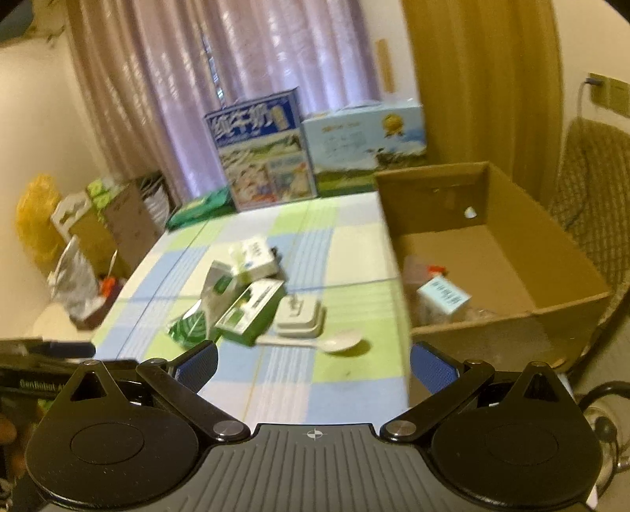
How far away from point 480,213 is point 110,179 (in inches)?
66.08

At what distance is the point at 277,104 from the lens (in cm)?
57.7

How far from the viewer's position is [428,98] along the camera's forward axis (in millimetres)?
638

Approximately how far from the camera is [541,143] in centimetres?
65.1

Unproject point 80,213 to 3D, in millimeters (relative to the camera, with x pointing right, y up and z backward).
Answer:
(-1297, 327, -1250)

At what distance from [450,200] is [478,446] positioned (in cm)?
49.8

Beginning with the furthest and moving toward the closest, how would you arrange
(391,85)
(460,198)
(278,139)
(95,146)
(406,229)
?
(95,146) → (391,85) → (278,139) → (406,229) → (460,198)

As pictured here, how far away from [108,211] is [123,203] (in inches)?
5.77

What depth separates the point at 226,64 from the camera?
1248 mm

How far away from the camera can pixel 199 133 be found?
1512 millimetres

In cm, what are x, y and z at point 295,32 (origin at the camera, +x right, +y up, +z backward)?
(-9.1, 122.4, -114.2)

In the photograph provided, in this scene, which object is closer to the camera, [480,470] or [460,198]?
[480,470]

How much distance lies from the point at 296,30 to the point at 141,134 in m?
1.126

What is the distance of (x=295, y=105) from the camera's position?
0.575 m

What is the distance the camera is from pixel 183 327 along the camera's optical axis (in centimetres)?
41.0

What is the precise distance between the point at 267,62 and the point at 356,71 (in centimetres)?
47.5

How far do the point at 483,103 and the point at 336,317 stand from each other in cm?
71.7

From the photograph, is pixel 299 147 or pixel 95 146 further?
pixel 95 146

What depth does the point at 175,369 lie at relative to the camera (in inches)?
3.40

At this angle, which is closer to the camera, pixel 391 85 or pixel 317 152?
pixel 317 152

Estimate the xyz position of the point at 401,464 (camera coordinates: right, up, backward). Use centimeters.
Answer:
(1.7, -3.6, -4.5)

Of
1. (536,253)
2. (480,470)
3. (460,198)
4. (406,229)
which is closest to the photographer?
(480,470)

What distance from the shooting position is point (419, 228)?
51.1 centimetres
